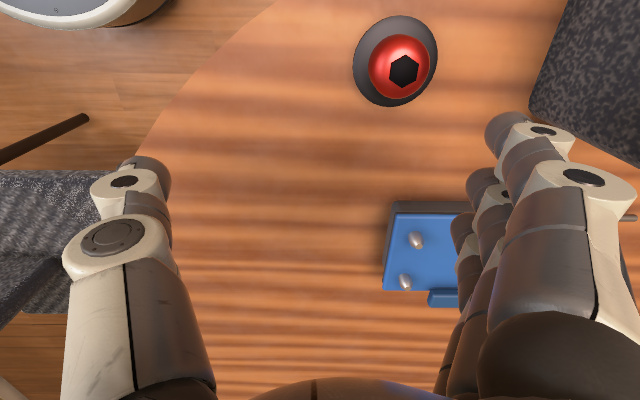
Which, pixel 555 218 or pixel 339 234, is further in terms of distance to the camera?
pixel 339 234

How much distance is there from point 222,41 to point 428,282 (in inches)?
37.40

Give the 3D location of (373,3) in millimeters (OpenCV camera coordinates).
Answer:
(47, -173, 257)

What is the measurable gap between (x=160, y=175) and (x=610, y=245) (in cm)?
16.5

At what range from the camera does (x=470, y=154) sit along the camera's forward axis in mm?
337

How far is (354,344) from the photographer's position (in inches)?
21.71

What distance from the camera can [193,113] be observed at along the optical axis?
0.310 meters

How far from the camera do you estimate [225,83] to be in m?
0.293

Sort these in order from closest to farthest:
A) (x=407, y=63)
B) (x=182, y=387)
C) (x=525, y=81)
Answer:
(x=182, y=387)
(x=407, y=63)
(x=525, y=81)

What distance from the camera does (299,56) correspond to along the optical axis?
11.02 inches

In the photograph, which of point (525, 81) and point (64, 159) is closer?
point (525, 81)

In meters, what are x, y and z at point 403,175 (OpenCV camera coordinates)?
(0.100, -0.029, 0.352)

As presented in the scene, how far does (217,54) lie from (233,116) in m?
0.060

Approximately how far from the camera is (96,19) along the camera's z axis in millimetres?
688

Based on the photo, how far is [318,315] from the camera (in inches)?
19.77

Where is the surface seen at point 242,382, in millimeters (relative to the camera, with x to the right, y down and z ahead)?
(-167, 394, 631)

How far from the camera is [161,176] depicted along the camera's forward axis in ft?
0.474

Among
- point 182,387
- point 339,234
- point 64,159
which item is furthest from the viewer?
point 64,159

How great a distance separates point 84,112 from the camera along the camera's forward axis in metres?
1.067

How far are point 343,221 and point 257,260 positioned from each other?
0.143 metres

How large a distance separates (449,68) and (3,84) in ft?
4.752

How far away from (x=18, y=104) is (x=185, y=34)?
27.20 inches

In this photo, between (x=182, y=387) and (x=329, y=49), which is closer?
(x=182, y=387)
